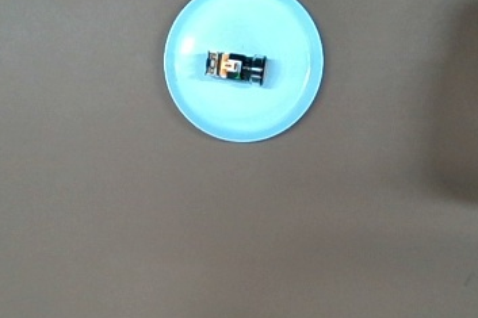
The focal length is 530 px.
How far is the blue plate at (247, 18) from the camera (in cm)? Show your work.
Actual size ~ 18.5 cm
Edge pixels: (164, 61), (322, 61)
Size in pixels = 322 - 164 = 158 px
Distance = focal length * actual size / size in pixels = 530 * 18.5 / 158 = 62.1 cm
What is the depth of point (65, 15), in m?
0.62
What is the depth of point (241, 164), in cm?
64.8
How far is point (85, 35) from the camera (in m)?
0.63
